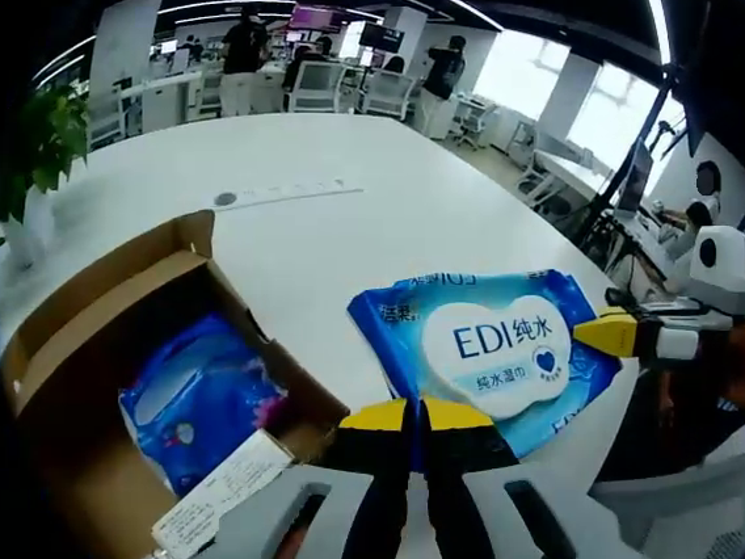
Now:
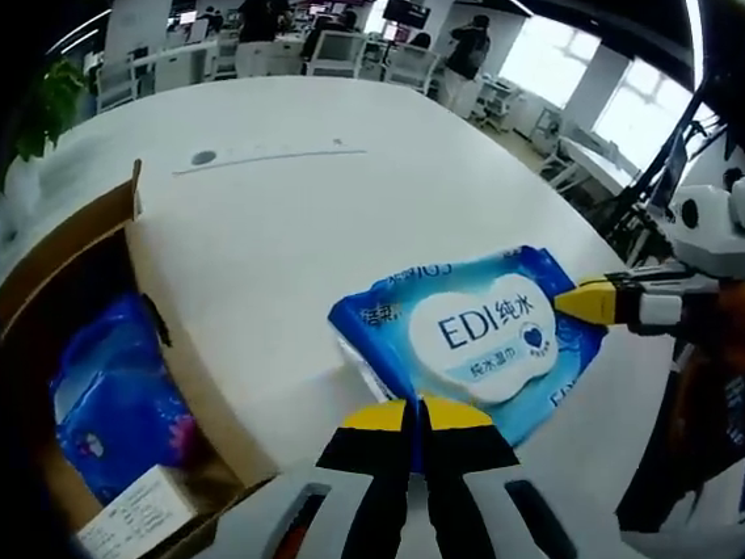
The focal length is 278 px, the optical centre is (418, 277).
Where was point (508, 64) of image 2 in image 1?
[481, 81]
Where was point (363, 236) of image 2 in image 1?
[375, 263]
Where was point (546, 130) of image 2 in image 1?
[522, 143]
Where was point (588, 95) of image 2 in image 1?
[560, 104]
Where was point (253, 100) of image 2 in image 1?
[254, 140]
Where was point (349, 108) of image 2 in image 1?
[342, 146]
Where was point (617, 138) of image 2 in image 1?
[590, 144]
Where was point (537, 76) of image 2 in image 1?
[510, 90]
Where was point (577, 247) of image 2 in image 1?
[550, 256]
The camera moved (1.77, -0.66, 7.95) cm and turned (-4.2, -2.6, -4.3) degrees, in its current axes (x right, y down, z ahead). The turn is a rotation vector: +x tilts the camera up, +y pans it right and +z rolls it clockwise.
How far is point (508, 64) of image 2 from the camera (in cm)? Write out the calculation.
In image 1: (481, 81)
Lens distortion: too large to triangulate
Estimated depth ≈ 402.7 cm
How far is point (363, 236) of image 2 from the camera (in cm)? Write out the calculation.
In image 1: (375, 263)
Lens distortion: small
Without the rotation = (375, 263) rotated by (4.2, 2.6, 4.3) degrees = (390, 240)
Parallax in x = 390 - 363 = 27 px
Pixels from centre = 390 - 418 = -28 px
Depth = (focal length × move right - pixels from centre × move ahead) / parallax = (278 × 1.77 - (-28) × 7.95) / 27 = (492.06 - (-222.6)) / 27 = 714.66 / 27 = 26.5 cm
